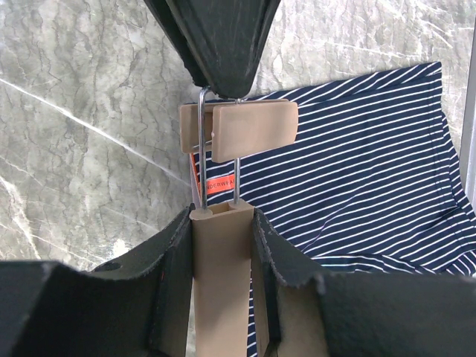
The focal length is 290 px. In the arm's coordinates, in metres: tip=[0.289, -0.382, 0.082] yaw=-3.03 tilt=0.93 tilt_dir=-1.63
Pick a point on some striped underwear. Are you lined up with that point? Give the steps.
Striped underwear: at (364, 193)
Where the gripper would land, going straight down: (225, 214)
Offset right in the picture: about 0.130 m
Offset up in the picture: about 0.011 m
Picture right, in the arm's axes = (cos(yaw), sin(yaw)) = (cos(-3.03), sin(-3.03)) = (-0.994, -0.111)
Picture up, in the arm's axes = (-sin(yaw), cos(yaw)) = (0.111, -0.994)
Move = offset right * picture right + offset up * picture up = 0.130 * (-0.994, -0.111) + 0.011 * (0.111, -0.994) = (-0.128, -0.025) m
Goal = tip + move = (0.289, -0.382) + (-0.128, -0.025) = (0.161, -0.407) m
Length of the move = sqrt((-0.128)^2 + (-0.025)^2) = 0.130 m
Lined up (within 0.02 m)? 0.130 >= 0.02, so no
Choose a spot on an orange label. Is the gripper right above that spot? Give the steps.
Orange label: at (217, 185)
Where the gripper would land, going straight down: (225, 214)
Offset right in the picture: about 0.005 m (measured in the arm's xy plane; from this camera angle, the point appears left of the landing spot)
Offset up in the picture: about 0.016 m
Picture right, in the arm's axes = (cos(yaw), sin(yaw)) = (cos(-3.03), sin(-3.03)) = (-0.994, -0.111)
Picture up, in the arm's axes = (-sin(yaw), cos(yaw)) = (0.111, -0.994)
Move = offset right * picture right + offset up * picture up = 0.005 * (-0.994, -0.111) + 0.016 * (0.111, -0.994) = (-0.003, -0.016) m
Goal = tip + move = (0.289, -0.382) + (-0.003, -0.016) = (0.286, -0.398) m
Length of the move = sqrt((-0.003)^2 + (-0.016)^2) = 0.016 m
Lined up (within 0.02 m)? 0.016 < 0.02, so yes
